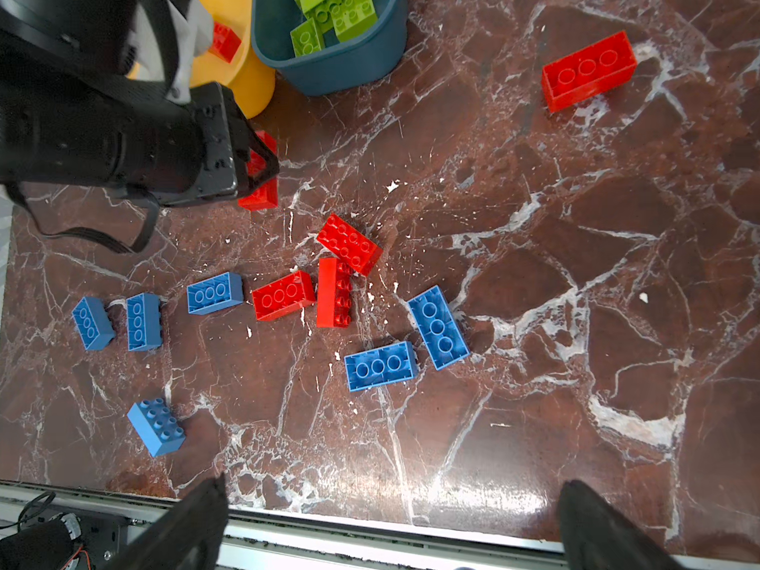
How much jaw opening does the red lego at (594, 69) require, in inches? 1.5 in
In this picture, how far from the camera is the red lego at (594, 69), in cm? 28.0 cm
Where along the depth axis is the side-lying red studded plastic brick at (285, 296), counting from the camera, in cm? 36.0 cm
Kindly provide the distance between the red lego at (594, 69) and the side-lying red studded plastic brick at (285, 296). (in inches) 13.4 in
